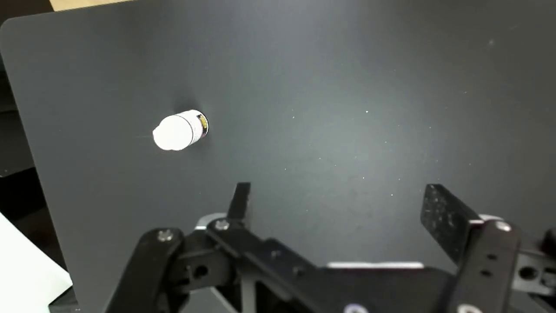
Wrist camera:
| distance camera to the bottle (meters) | 0.51 |
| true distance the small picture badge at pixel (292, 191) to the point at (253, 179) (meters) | small picture badge not visible |
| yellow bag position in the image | not in the image |
